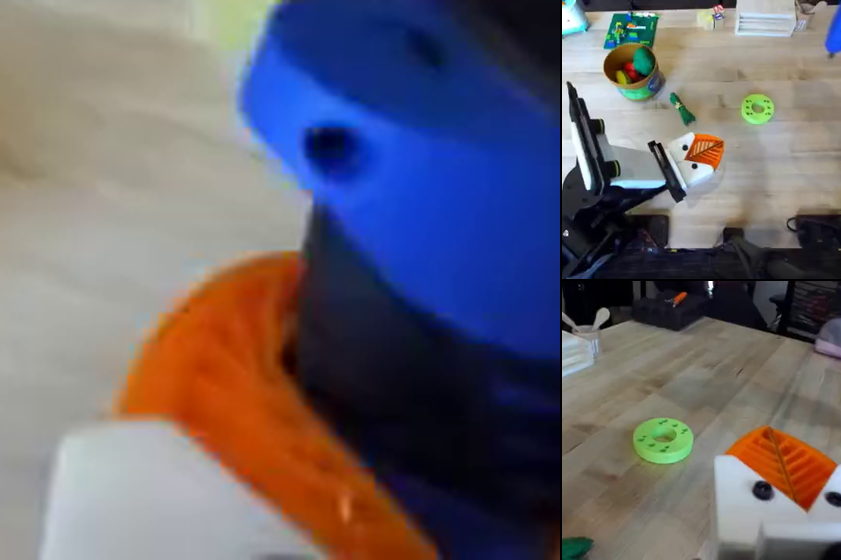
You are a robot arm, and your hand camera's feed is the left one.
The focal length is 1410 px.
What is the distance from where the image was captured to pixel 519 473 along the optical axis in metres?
0.156

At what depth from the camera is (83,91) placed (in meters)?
0.725

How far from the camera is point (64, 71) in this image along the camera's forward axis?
0.734m

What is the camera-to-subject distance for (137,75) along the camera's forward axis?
725 mm

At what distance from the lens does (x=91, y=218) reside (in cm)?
68.1

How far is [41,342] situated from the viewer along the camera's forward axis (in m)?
0.650
